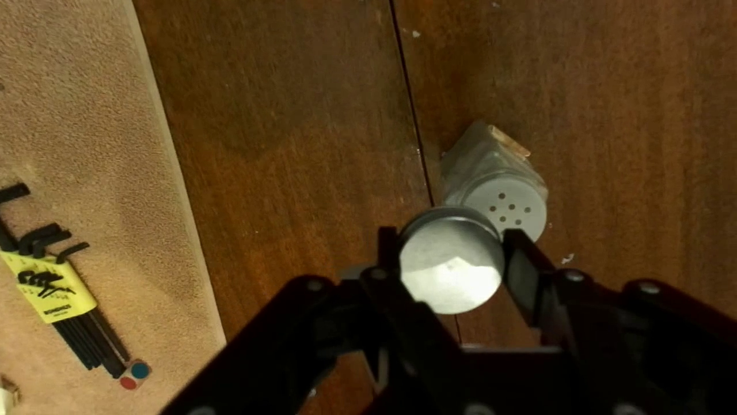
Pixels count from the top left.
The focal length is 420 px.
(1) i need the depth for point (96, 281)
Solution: 14.7 inches, roughly.
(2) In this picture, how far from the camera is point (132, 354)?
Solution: Point (132, 354) sits about 15.9 inches away.
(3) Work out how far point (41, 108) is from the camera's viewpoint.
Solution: Around 12.5 inches.
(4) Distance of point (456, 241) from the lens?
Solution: 6.2 inches or so.
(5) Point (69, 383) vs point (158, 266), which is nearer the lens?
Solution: Should be point (158, 266).
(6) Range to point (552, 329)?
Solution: Roughly 4.6 inches.
